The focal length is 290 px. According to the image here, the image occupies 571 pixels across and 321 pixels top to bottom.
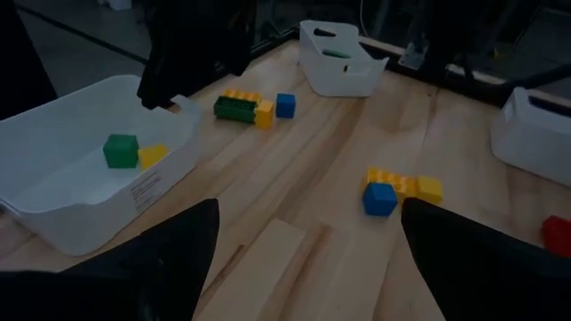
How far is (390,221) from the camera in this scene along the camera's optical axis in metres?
0.356

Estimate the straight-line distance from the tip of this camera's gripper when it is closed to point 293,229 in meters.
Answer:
0.225

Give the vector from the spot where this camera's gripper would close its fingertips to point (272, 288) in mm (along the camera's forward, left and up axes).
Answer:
(166, 24, -101)

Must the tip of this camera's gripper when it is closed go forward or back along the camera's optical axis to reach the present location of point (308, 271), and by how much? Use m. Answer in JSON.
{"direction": "forward", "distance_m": 0.184}

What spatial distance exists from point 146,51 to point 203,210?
2.749m

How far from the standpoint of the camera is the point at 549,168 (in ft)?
1.477

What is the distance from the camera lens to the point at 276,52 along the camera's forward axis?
68.6 cm

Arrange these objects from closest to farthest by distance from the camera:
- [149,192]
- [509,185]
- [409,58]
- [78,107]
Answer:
[149,192], [78,107], [509,185], [409,58]

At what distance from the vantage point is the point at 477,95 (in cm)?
64.4

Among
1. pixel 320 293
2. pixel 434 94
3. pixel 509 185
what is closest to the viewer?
pixel 320 293

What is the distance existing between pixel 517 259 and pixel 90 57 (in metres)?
2.806

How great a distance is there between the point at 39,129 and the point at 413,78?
2.276ft

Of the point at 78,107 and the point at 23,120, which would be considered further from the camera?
the point at 78,107

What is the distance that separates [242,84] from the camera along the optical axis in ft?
1.823

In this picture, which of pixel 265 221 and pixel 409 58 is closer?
pixel 265 221

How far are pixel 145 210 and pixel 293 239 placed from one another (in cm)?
16.8

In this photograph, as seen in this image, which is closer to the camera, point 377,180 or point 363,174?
point 377,180

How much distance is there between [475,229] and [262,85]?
0.525m

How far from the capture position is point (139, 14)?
2.927 meters

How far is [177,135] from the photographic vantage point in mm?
377

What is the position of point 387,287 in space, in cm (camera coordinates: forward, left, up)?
(29.3, -10.2, -12.7)

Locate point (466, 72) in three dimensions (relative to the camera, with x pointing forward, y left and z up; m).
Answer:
(0.671, -0.419, 0.212)

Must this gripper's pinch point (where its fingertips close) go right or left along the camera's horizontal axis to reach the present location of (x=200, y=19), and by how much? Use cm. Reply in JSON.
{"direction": "left", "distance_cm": 7.5}

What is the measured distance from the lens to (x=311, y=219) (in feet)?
1.122

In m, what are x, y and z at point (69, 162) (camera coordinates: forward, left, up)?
(0.349, 0.266, 0.001)

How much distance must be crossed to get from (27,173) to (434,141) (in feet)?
1.877

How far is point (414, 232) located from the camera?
9.8 centimetres
